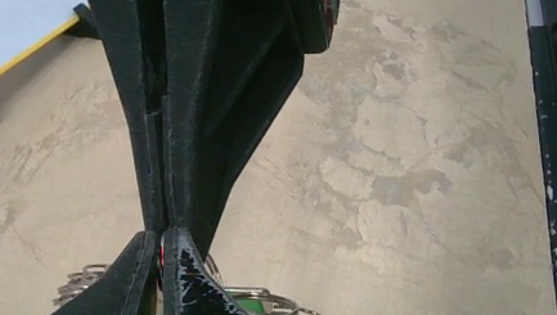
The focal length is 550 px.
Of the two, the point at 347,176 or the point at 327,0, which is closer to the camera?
the point at 327,0

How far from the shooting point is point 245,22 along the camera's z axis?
0.167m

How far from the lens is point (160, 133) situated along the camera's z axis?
14.6cm

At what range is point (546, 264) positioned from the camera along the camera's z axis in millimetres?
314

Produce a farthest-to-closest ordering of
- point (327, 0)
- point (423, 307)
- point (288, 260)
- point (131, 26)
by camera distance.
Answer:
point (288, 260), point (423, 307), point (327, 0), point (131, 26)

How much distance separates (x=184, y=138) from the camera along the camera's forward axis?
142mm

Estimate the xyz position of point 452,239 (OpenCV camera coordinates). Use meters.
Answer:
(0.096, 0.046, 0.332)

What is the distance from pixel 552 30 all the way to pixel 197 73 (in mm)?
381

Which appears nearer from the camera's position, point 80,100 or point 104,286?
point 104,286

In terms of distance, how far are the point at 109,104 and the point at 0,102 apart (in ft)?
0.403

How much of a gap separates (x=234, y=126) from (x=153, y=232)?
4.7cm

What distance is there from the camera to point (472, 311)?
0.981ft

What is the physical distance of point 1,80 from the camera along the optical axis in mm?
528

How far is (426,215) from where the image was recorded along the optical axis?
346 mm

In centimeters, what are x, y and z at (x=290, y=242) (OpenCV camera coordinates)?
(0.6, 5.2, 34.3)

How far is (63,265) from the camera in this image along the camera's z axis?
1.144ft

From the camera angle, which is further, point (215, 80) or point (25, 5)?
point (25, 5)

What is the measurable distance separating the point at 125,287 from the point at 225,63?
0.266 feet

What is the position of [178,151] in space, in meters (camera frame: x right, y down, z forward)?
(-0.027, -0.002, 0.143)

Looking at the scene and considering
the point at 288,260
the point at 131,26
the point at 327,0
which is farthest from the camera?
the point at 288,260

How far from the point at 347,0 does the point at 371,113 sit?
16.8cm

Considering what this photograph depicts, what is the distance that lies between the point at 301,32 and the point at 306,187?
0.205 metres

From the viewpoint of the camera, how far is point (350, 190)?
0.368 meters
